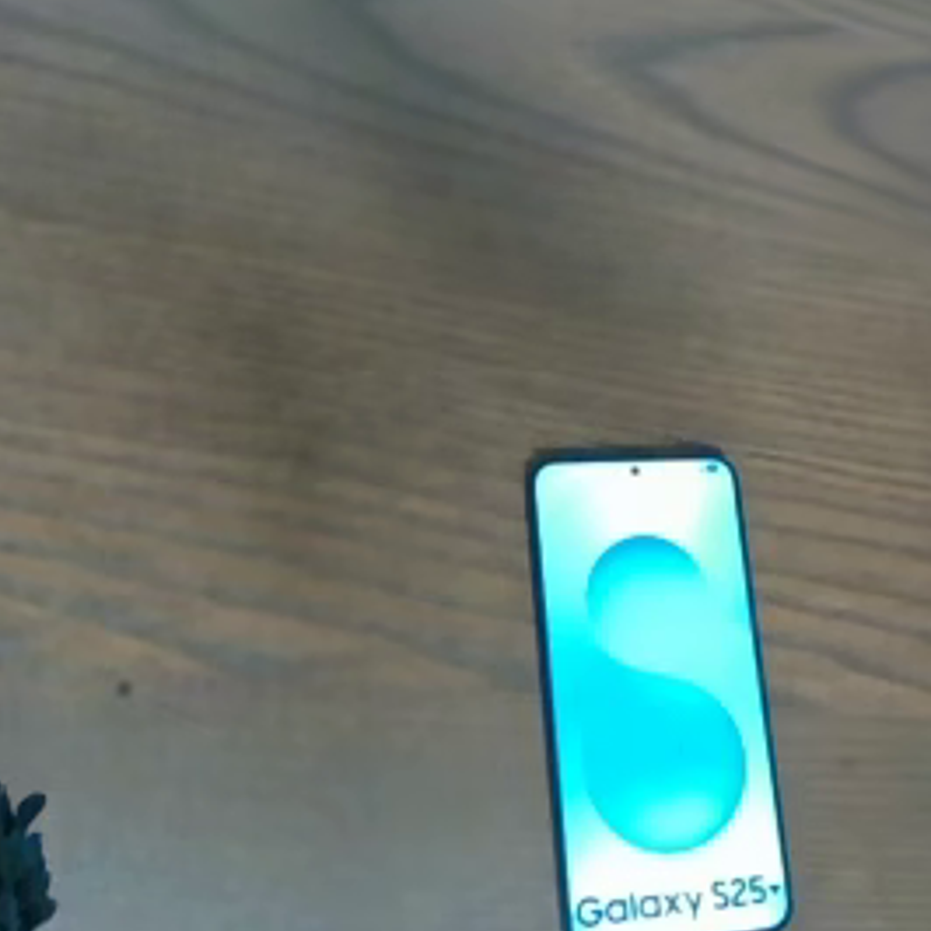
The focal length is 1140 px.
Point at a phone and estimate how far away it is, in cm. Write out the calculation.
Position in the image: (649, 649)
Opposite edges: (548, 706), (764, 684)
Apparent size = sqrt((764 - 548)^2 + (706 - 684)^2) = 217 px
Actual size: about 7.3 cm
Distance = focal length * actual size / apparent size = 1140 * 7.3 / 217 = 38.4 cm
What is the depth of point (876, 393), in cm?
43.6
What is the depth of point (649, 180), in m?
0.44
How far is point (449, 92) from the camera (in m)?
0.42
